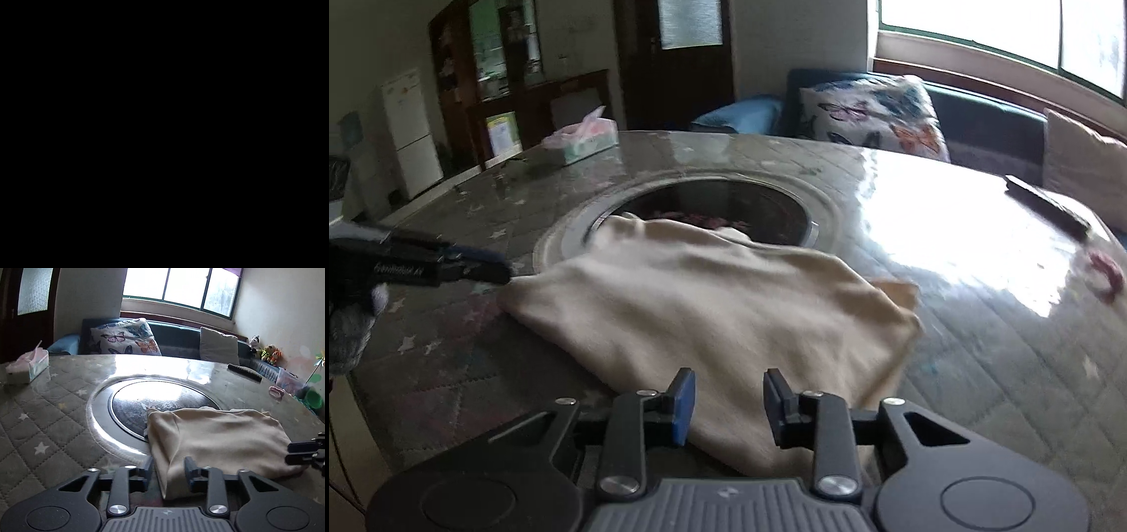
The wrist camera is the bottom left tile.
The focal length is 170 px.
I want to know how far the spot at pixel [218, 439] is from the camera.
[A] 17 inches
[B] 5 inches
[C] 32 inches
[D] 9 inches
[D]
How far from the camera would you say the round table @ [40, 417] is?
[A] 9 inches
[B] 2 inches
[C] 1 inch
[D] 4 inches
[A]
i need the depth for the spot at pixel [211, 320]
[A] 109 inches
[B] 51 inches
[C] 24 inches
[A]
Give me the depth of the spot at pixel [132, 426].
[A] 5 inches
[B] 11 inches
[B]
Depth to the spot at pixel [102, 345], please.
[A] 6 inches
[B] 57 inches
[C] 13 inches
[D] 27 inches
[B]
